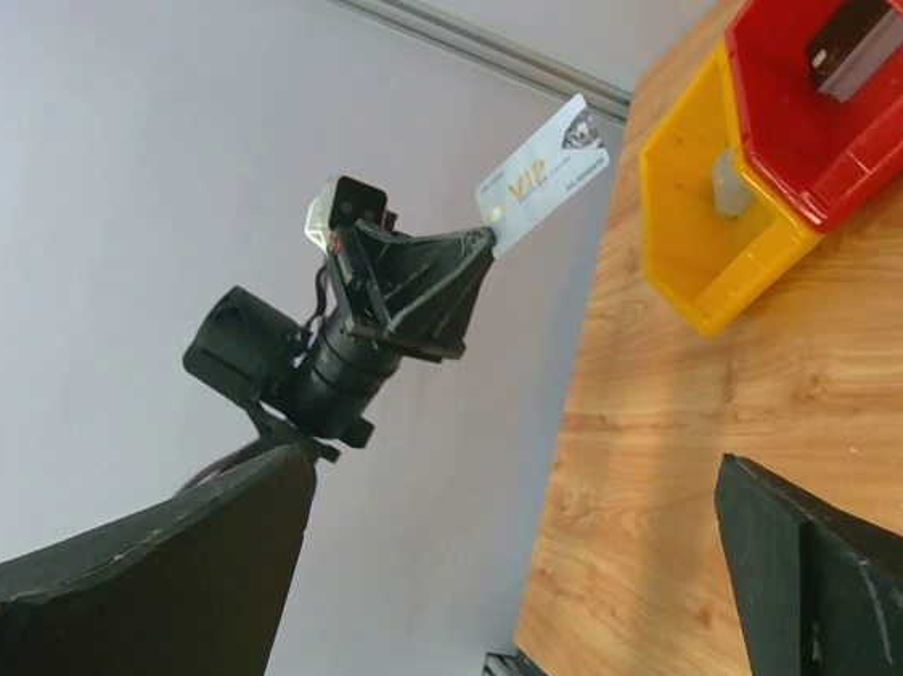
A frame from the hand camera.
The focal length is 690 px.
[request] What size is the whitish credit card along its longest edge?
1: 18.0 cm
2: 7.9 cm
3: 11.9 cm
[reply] 2
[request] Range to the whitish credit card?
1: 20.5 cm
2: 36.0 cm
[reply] 2
